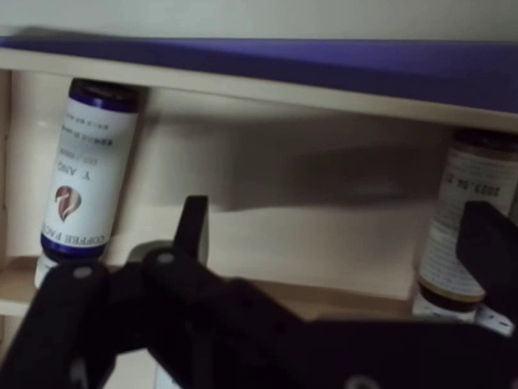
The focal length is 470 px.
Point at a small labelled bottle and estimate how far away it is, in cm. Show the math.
Position in the image: (103, 103)
Endpoints: (51, 180), (119, 193)
Size in the image = √((119 - 51)² + (193 - 180)²) = 69 px
Real size ≈ 2.3 cm
Depth = focal length · real size / size in the image = 470 · 2.3 / 69 = 15.7 cm
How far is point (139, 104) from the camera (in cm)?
16.4
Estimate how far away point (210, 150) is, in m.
0.179
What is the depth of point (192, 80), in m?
0.149
